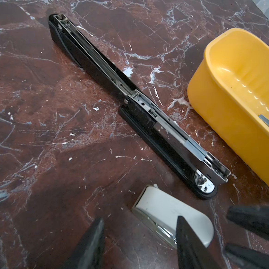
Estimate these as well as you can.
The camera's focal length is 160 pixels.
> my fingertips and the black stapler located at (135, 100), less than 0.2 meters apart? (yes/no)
Yes
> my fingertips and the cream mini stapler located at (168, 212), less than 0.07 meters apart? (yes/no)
Yes
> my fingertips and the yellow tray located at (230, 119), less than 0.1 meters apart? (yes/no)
No
